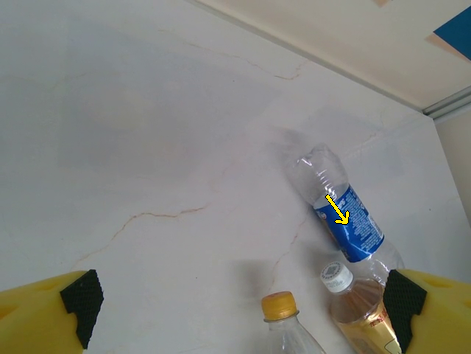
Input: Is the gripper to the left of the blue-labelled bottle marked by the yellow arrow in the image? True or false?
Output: True.
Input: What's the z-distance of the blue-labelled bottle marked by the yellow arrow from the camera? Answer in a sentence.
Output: The picture puts the blue-labelled bottle marked by the yellow arrow at a depth of 32.6 cm.
